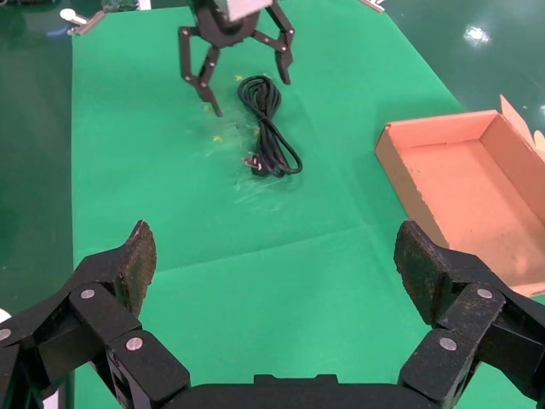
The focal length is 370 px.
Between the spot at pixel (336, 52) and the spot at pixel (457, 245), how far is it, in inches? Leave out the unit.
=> 16.1
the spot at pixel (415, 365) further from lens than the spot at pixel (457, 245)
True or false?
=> False.
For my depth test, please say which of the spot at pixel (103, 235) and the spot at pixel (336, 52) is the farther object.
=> spot at pixel (336, 52)
